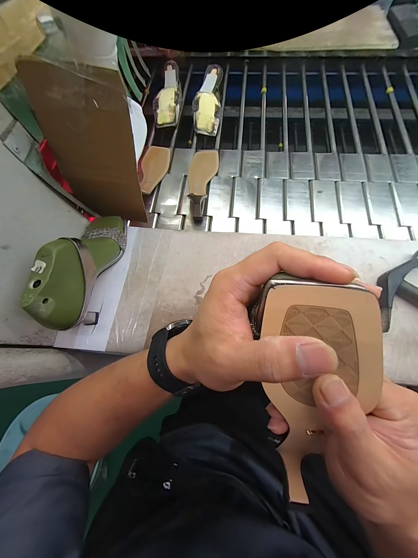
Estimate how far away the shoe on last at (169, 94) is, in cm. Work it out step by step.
Endpoints: (172, 60), (164, 128)
Actual size ~ 20.4 cm
Apparent size = sqrt((172 - 164)**2 + (128 - 60)**2) = 68 px
Focal length ~ 200 px
Distance from the camera = focal length * actual size / apparent size = 200 * 20.4 / 68 = 60.0 cm
